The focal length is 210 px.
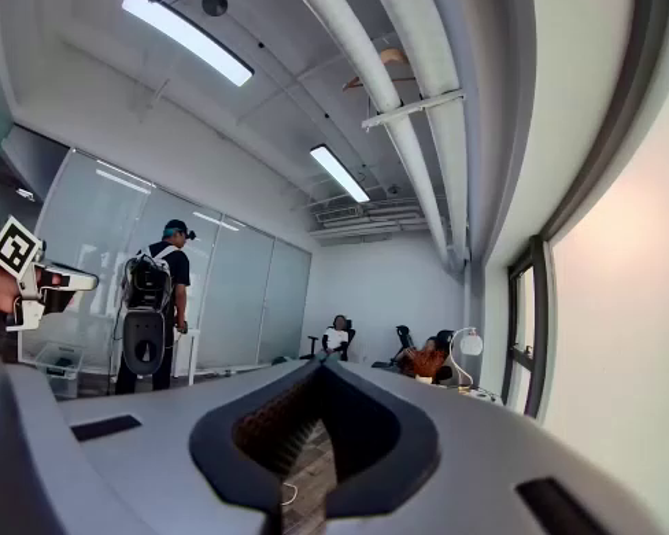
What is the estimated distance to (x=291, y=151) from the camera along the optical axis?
2962 mm

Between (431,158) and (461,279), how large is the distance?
1.950 m

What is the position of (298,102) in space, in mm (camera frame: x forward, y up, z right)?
(1975, 1881, -399)

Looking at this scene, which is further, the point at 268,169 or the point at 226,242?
the point at 268,169

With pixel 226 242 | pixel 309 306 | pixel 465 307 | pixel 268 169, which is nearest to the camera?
pixel 465 307

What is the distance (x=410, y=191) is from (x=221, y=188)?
311.0 centimetres

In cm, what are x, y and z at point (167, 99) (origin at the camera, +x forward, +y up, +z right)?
(199.9, 245.0, -240.5)

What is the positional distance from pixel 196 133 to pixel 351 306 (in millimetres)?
4038

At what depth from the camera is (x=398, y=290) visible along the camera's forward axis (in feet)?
12.007

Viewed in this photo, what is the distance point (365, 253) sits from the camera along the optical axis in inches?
163.68

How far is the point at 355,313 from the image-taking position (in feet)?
12.997

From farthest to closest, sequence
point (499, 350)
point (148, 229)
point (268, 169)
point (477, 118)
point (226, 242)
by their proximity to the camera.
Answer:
point (268, 169)
point (226, 242)
point (148, 229)
point (499, 350)
point (477, 118)

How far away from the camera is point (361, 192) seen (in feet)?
9.158

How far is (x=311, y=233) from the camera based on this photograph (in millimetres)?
4419

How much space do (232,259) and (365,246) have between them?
252.1cm

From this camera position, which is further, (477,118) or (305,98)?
(305,98)

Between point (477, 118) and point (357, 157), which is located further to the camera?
point (357, 157)

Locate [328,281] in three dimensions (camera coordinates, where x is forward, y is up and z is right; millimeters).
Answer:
(4411, -308, -130)

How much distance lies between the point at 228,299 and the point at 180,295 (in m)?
1.702

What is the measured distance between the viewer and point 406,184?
3205 millimetres

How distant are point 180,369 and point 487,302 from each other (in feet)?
13.201

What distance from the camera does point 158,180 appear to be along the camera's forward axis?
7.077 ft

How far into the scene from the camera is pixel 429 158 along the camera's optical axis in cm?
252.6
